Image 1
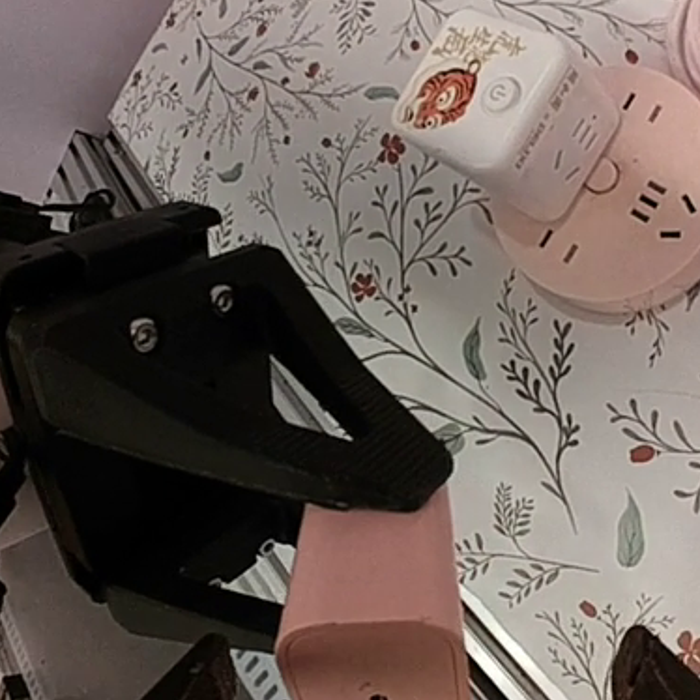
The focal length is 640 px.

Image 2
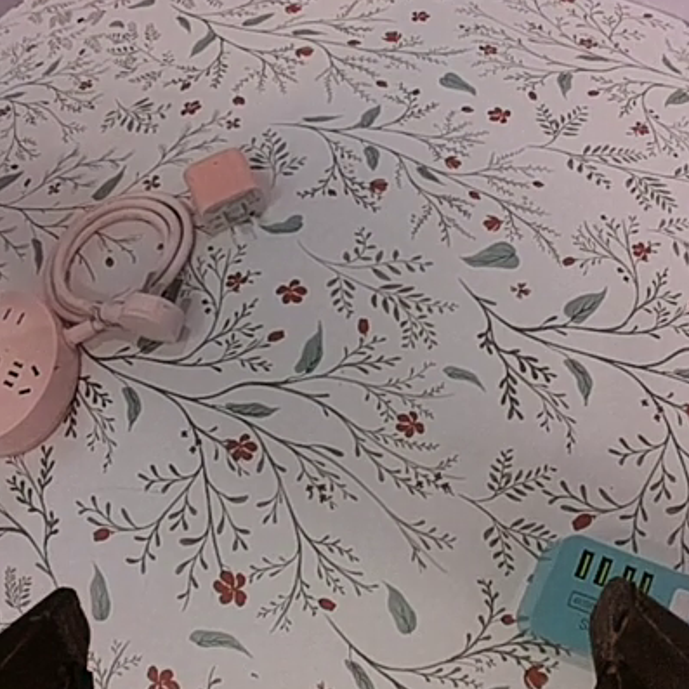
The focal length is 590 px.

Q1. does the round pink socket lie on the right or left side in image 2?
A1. Left

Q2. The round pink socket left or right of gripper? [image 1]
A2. Right

